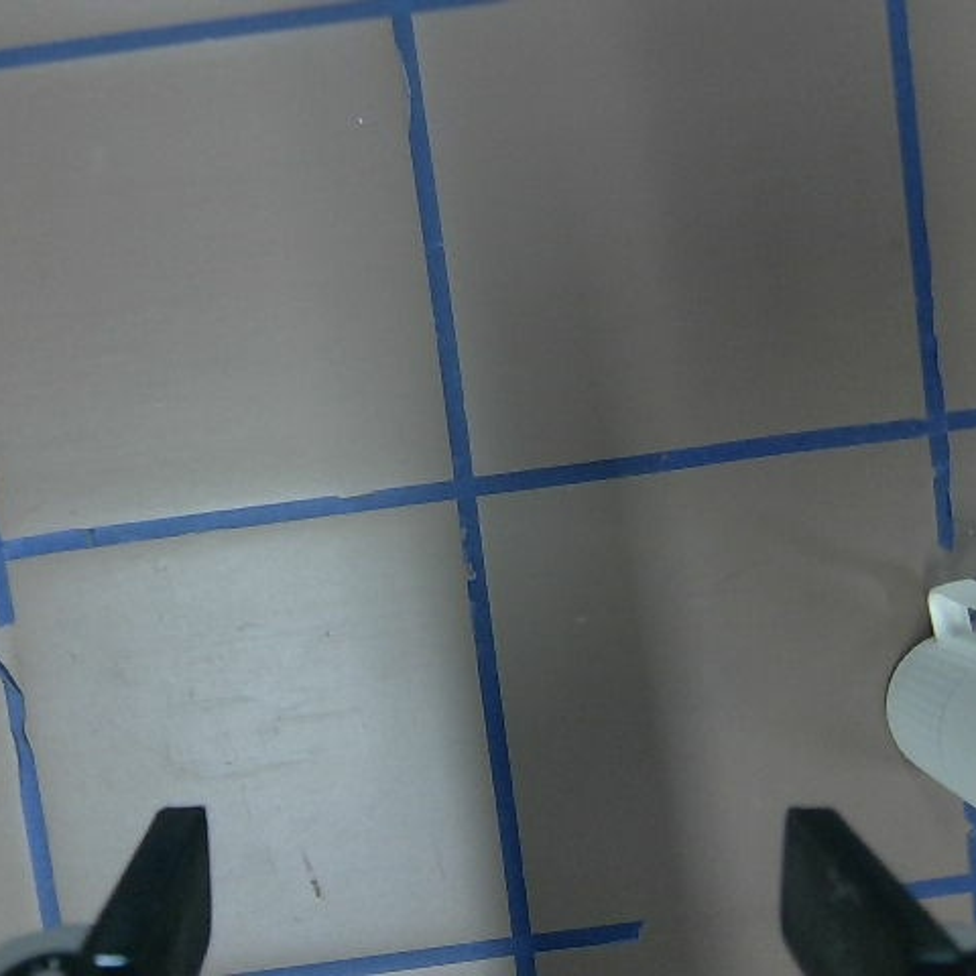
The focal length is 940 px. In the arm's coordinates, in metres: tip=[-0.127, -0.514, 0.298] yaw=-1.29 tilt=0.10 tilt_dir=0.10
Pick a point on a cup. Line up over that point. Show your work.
Cup: at (972, 700)
Going straight down, the gripper lands at: (436, 594)
Error right in the picture ≈ 0.232 m
Error up in the picture ≈ -0.044 m
Picture right, in the arm's axes = (cos(yaw), sin(yaw)) = (cos(-1.29), sin(-1.29)) = (0.277, -0.961)
Picture up, in the arm's axes = (-sin(yaw), cos(yaw)) = (0.961, 0.277)
Move = error right · picture right + error up · picture up = 0.232 · (0.277, -0.961) + (-0.044) · (0.961, 0.277) = (0.022, -0.235) m
New position = tip + move = (-0.127, -0.514) + (0.022, -0.235) = (-0.105, -0.749) m
Distance to move = √(0.022² + (-0.235)²) = 0.236 m
Lined up to begin with (within 0.02 m)? 0.236 ≥ 0.02, so no
